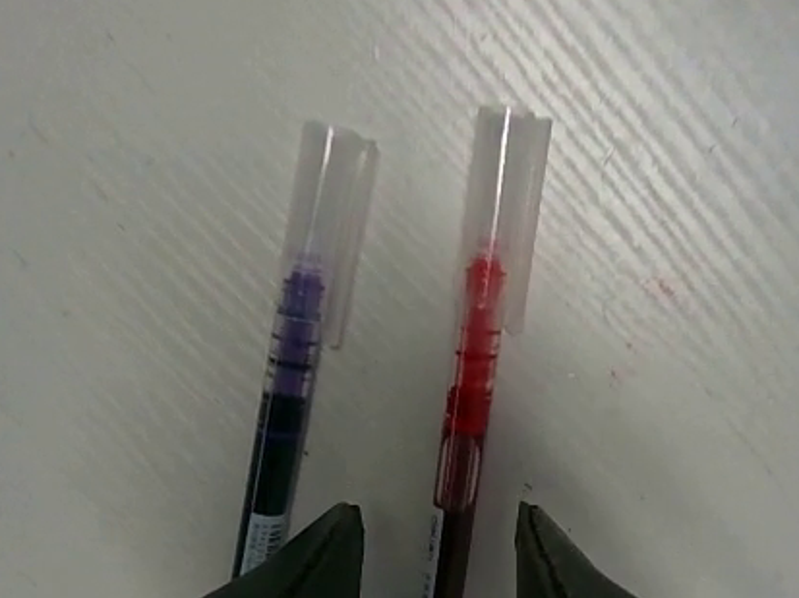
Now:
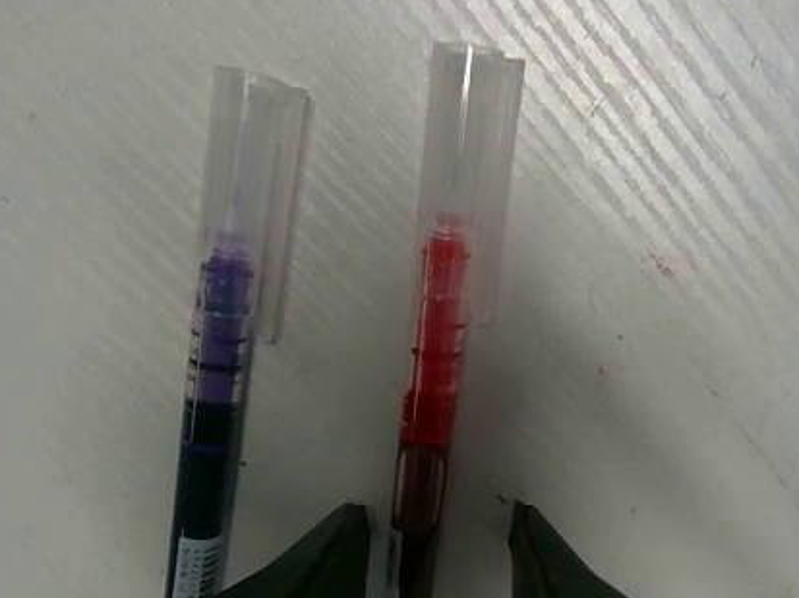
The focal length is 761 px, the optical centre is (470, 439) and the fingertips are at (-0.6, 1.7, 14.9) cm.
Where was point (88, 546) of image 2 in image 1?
[165, 526]
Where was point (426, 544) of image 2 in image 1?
[460, 524]
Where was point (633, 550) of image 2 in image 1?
[644, 536]
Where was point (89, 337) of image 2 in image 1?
[182, 344]
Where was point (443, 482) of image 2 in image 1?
[479, 467]
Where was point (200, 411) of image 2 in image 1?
[275, 402]
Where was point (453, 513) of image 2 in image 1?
[486, 495]
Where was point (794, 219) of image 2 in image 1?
[771, 248]
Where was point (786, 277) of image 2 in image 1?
[766, 296]
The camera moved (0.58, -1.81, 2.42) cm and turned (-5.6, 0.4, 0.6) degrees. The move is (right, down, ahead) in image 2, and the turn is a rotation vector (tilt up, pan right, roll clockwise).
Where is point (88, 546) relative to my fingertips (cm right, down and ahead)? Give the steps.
Same point in image 1: (165, 526)
Lens distortion: small
Corrected for the turn = (165, 526) rotated by (5.6, -0.4, -0.6) degrees = (161, 455)
Parallax in y = 455 − 546 = -91 px
Pixels from centre = 455 − 439 = 16 px
Depth = (focal length × move down − pixels from centre × move ahead) / parallax = (761 × (-1.81) − 16 × 2.42) / (-91) = (-1377.41 − 38.72) / (-91) = -1416.13 / (-91) = 15.6 cm
Right of the camera = (x − centre x) × depth / focal length = (88 − 470) × 15.6 / 761 = -7.8 cm
Down from the camera = (y − centre y) × depth / focal length = (546 − 439) × 15.6 / 761 = 2.2 cm
Offset = (right, down, depth) − fingertips = (-7.8, 2.2, 15.6) − (-0.6, 1.7, 14.9) = (-7.2, 0.5, 0.7) cm
Is that point where the fingertips would close? no
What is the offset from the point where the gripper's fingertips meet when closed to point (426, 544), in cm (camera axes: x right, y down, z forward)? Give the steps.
Same point in image 1: (460, 524)
Lens distortion: small
Corrected for the turn = (460, 524) rotated by (5.6, -0.4, -0.6) degrees = (455, 449)
Parallax in y = 449 − 544 = -95 px
Pixels from centre = 449 − 439 = 10 px
Depth = (focal length × move down − pixels from centre × move ahead) / parallax = (761 × (-1.81) − 10 × 2.42) / (-95) = (-1377.41 − 24.2) / (-95) = -1401.61 / (-95) = 14.8 cm
Right of the camera = (x − centre x) × depth / focal length = (426 − 470) × 14.8 / 761 = -0.9 cm
Down from the camera = (y − centre y) × depth / focal length = (544 − 439) × 14.8 / 761 = 2.0 cm
Offset = (right, down, depth) − fingertips = (-0.9, 2.0, 14.8) − (-0.6, 1.7, 14.9) = (-0.3, 0.3, -0.1) cm
Is that point where the fingertips would close? yes
